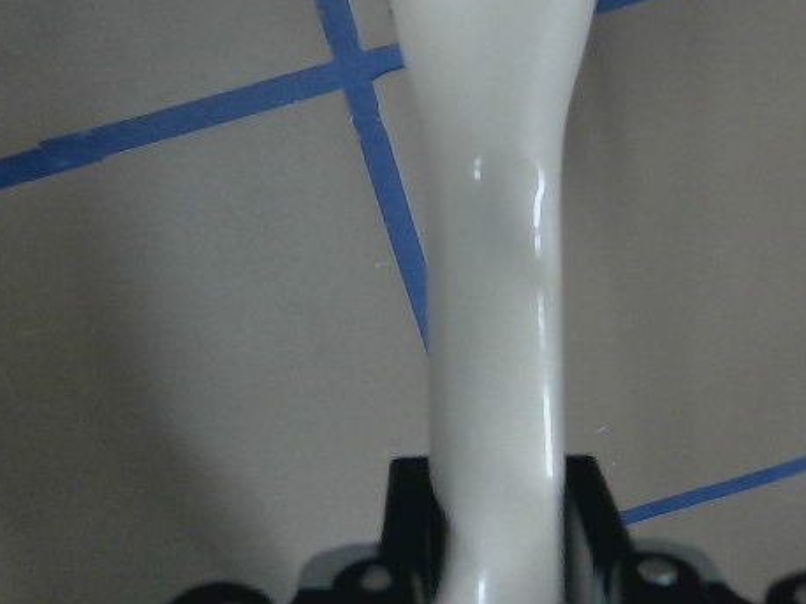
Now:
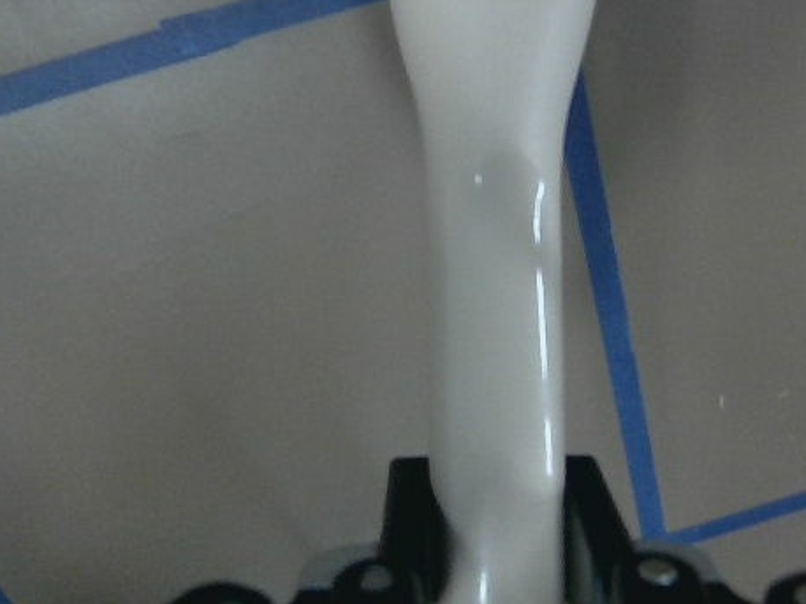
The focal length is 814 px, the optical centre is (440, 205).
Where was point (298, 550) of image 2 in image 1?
[184, 562]
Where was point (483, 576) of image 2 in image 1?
moved
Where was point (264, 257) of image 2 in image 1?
[139, 326]
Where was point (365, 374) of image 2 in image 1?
[233, 419]
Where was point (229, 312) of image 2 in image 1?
[111, 370]
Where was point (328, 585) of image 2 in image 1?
on the gripper
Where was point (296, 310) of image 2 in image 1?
[169, 368]
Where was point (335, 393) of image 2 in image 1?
[208, 434]
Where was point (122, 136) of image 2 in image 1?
[10, 231]
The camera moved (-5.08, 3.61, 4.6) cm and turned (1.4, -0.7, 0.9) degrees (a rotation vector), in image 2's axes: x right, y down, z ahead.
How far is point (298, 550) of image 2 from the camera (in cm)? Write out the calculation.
In image 1: (184, 562)
Lens distortion: small
Without the rotation = (184, 562) rotated by (-1.4, 0.7, -0.9) degrees = (198, 589)
Disparity in x = 198 − 298 = -100 px
Pixels from centre = 198 − 440 = -242 px
Depth = (focal length × move right − pixels from centre × move ahead) / disparity = (814 × (-5.08) − (-242) × 4.6) / (-100) = (-4135.12 − (-1113.2)) / (-100) = -3021.92 / (-100) = 30.2 cm
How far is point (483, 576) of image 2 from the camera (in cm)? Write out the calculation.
In image 1: it moved, so can't triangulate
Estimated depth ≈ 13.9 cm
